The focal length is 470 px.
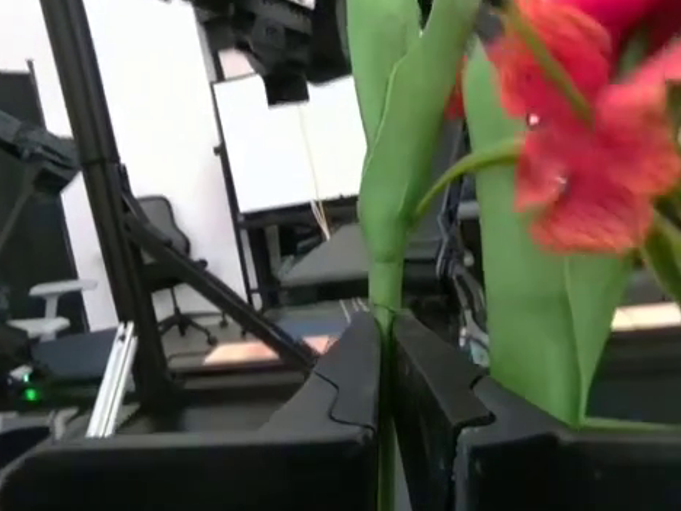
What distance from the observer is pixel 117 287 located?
582mm

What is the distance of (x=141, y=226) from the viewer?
1.862 ft

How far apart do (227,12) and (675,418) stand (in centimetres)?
47.2

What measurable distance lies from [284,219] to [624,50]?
3.351m

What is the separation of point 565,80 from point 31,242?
2.709m

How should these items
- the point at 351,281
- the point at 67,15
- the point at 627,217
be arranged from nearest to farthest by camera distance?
the point at 627,217, the point at 67,15, the point at 351,281

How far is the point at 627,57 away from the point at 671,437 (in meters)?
0.098

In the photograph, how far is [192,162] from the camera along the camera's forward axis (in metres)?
3.471

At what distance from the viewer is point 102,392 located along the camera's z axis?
0.549 meters

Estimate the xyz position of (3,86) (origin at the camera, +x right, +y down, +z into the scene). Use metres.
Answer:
(-1.474, -0.738, 2.063)

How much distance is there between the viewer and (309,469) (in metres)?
0.035

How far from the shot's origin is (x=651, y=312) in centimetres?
61.8

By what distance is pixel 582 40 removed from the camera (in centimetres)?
10.1

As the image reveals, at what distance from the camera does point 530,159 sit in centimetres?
10.7

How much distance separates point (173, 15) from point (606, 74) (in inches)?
146.30

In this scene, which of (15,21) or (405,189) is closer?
(405,189)

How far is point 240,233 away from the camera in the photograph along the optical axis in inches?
140.61

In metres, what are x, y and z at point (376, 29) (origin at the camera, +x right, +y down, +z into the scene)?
(0.009, -0.054, 0.113)

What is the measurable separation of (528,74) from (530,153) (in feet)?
0.057

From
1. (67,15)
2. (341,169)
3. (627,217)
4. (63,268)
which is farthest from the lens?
(341,169)

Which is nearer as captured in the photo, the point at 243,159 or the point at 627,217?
the point at 627,217

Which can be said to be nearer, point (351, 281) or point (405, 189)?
point (405, 189)

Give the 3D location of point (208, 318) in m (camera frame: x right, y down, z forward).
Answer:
(-1.110, 0.528, 3.998)
